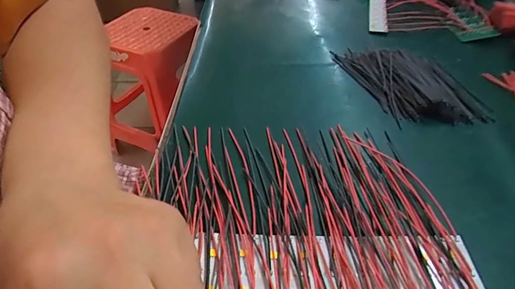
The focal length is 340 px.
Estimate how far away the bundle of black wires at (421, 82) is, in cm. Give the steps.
Opposite edges: (330, 52), (493, 120)
Physical size ≈ 18.9 cm
Size in the image = √((493 - 330)² + (120 - 52)²) = 177 px
Depth = focal length · physical size / size in the image = 340 · 18.9 / 177 = 36.3 cm
